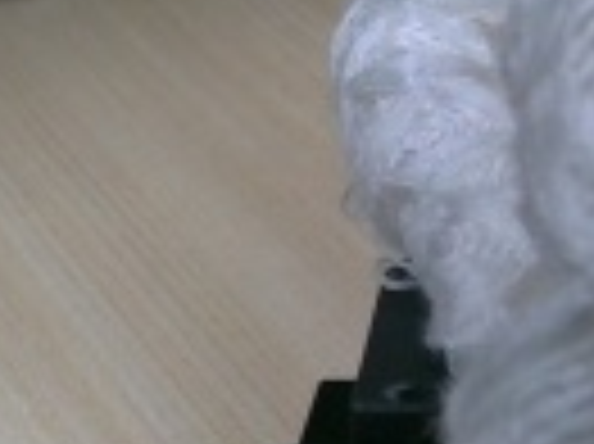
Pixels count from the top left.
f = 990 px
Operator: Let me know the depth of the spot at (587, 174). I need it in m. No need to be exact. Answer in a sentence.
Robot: In this image, the depth of the spot at (587, 174) is roughly 0.06 meters.
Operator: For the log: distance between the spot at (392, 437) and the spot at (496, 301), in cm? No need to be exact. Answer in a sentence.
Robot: A straight line from the spot at (392, 437) to the spot at (496, 301) would be 2 centimeters long.
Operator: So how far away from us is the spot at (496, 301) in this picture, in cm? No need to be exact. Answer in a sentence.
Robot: Measured from the camera, the spot at (496, 301) is 7 centimeters away.
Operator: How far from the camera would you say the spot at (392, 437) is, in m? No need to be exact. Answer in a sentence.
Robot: Measured from the camera, the spot at (392, 437) is 0.08 meters away.
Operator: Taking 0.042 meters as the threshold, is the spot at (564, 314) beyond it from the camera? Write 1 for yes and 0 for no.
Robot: 1
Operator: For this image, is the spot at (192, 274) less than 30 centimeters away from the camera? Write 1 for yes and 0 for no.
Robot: 1
